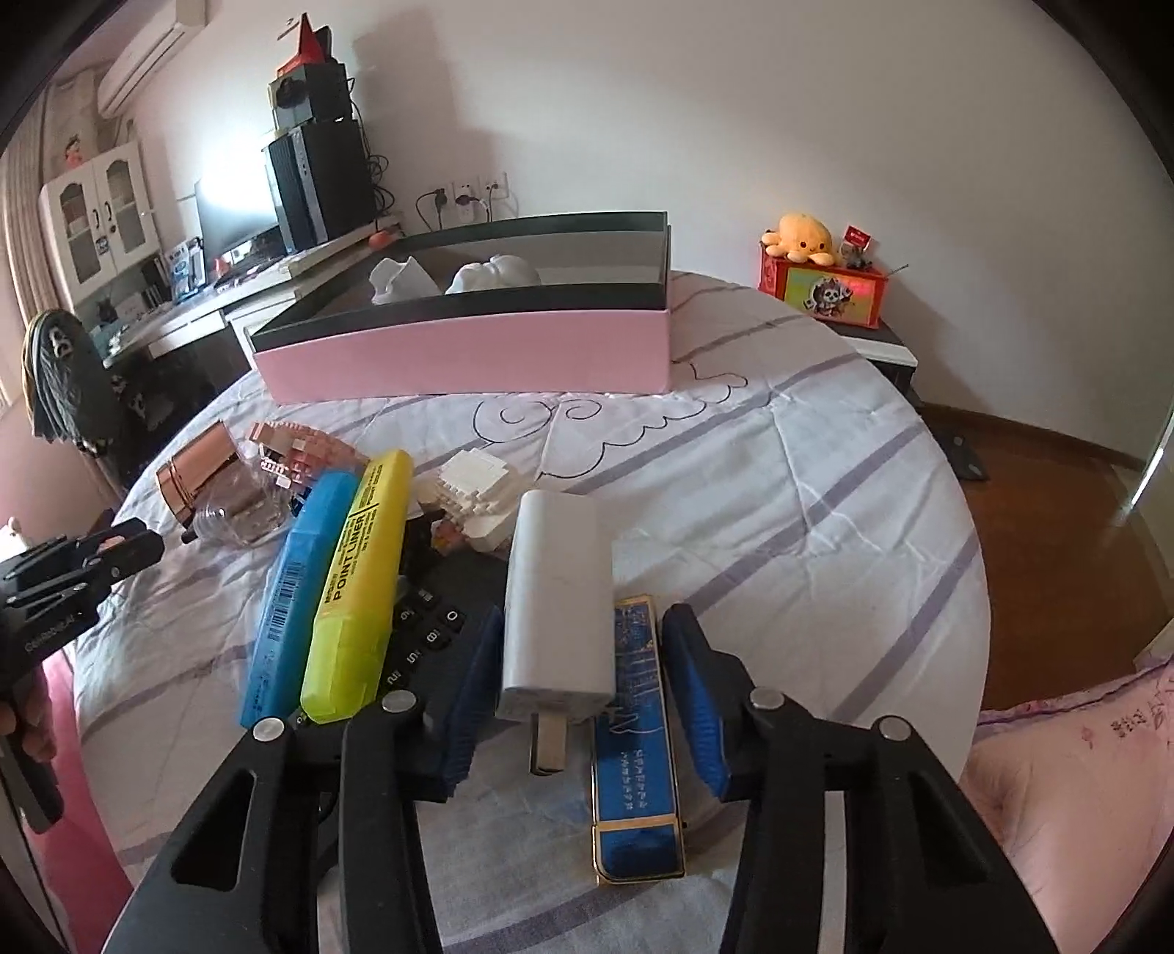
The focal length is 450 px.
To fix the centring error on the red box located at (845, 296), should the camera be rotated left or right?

right

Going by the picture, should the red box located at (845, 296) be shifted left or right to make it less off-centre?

left

